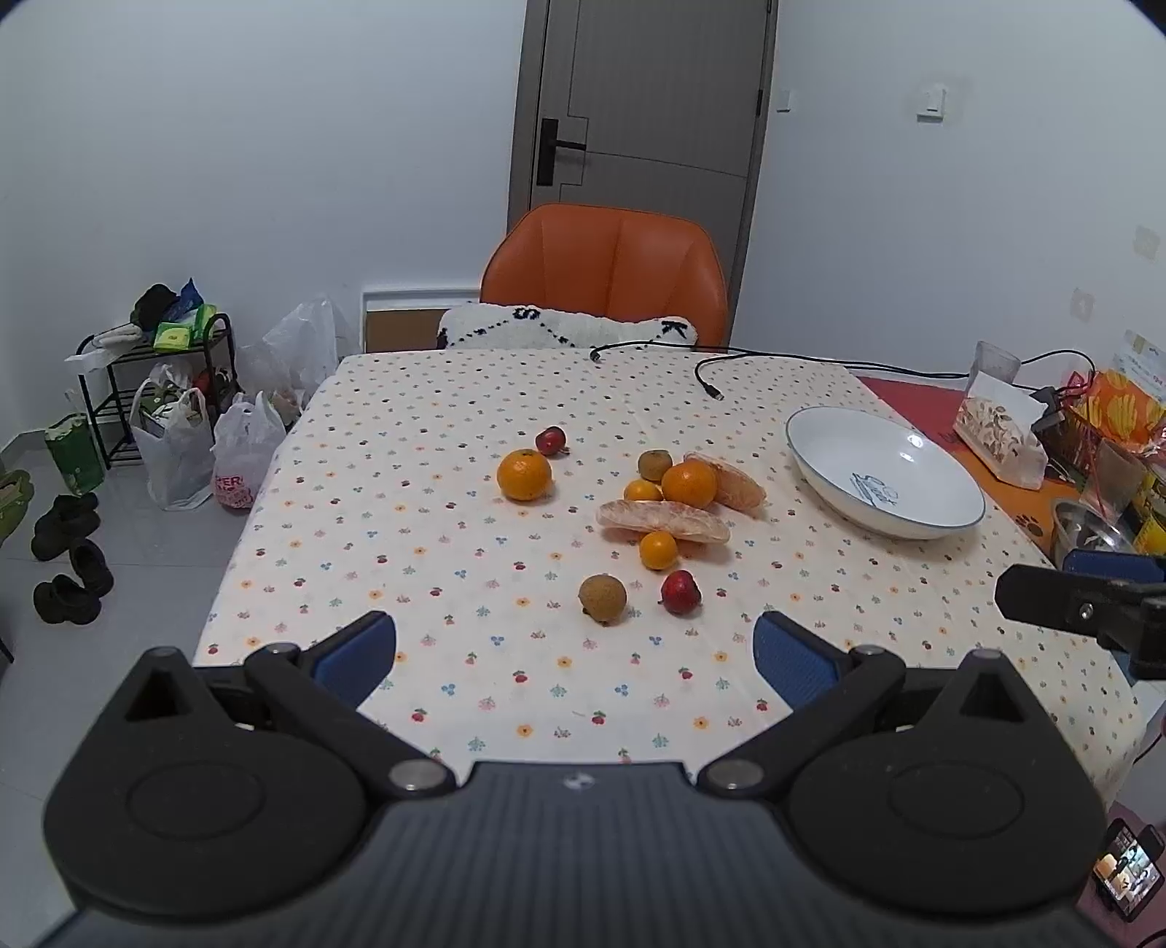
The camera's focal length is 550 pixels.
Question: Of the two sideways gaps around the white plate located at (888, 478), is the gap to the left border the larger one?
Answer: Yes

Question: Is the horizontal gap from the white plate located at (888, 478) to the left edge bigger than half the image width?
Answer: Yes

